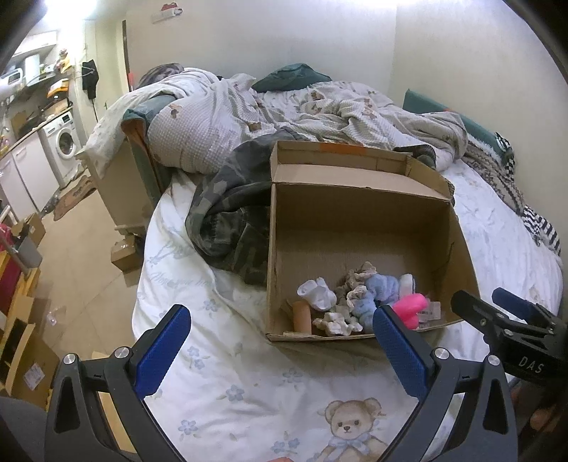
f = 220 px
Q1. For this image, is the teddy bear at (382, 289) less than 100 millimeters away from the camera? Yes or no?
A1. no

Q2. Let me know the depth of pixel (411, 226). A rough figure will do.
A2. 335 millimeters

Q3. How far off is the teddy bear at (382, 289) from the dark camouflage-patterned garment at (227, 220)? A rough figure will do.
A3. 252 millimeters

